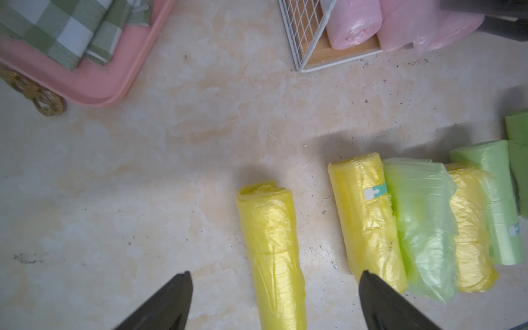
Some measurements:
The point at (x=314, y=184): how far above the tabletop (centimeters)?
0.0 cm
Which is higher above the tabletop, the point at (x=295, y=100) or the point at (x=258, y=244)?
the point at (x=258, y=244)
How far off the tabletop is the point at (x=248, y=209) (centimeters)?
4.4 cm
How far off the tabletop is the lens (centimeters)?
21.0 cm
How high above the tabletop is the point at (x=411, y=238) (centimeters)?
5.3 cm
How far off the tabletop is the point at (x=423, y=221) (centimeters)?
6.3 cm
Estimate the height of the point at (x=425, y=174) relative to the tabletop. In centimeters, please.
5.9 cm
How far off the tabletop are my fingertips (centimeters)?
11.8 cm
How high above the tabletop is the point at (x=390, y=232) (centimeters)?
4.8 cm
